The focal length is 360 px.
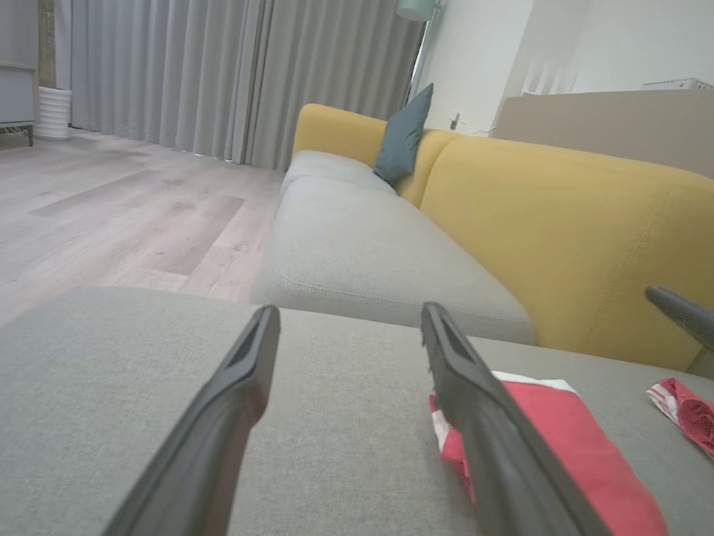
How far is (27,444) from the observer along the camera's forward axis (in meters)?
0.221

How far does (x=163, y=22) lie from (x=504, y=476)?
4.060m

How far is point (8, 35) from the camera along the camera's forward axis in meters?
2.318

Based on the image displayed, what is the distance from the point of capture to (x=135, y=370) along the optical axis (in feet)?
0.994

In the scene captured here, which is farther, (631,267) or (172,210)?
(172,210)

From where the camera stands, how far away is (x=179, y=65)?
10.550ft

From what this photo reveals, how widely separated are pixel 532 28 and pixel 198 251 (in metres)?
1.788

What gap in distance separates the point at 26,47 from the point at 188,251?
8.233ft

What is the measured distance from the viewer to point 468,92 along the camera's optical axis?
7.224ft

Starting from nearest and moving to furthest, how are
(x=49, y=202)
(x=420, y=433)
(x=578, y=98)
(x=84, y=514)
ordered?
(x=84, y=514)
(x=420, y=433)
(x=578, y=98)
(x=49, y=202)

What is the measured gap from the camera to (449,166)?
4.830 feet

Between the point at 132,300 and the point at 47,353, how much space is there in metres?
0.120

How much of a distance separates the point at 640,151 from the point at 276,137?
123.70 inches

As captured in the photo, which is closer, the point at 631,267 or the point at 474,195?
the point at 631,267

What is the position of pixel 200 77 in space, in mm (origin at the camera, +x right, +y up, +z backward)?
(-1405, 1714, -3263)

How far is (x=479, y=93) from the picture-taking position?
2.057m

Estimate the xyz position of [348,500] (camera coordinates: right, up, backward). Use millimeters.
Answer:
(-6, -156, -235)

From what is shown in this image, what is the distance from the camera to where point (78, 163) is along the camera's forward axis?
7.314 feet

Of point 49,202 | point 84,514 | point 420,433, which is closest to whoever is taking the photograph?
point 84,514

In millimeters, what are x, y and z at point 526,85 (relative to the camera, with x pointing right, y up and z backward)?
(802, 863, -1750)

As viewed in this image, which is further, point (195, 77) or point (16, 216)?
point (195, 77)

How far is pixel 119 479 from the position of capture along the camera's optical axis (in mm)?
214

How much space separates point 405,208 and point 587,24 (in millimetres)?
1296
